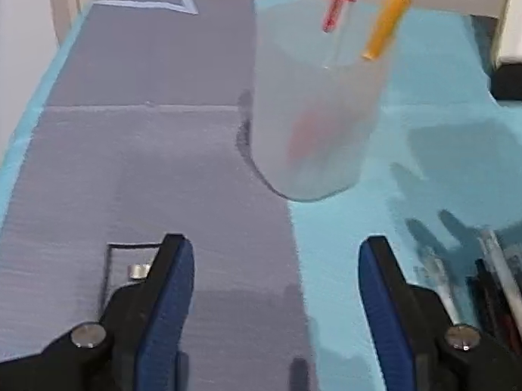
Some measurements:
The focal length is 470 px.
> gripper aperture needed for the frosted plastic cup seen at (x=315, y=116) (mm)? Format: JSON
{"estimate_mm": 66}
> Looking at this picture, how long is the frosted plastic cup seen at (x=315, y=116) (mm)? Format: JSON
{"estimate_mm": 96}
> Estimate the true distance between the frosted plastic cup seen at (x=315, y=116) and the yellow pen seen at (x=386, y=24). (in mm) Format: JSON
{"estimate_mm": 60}
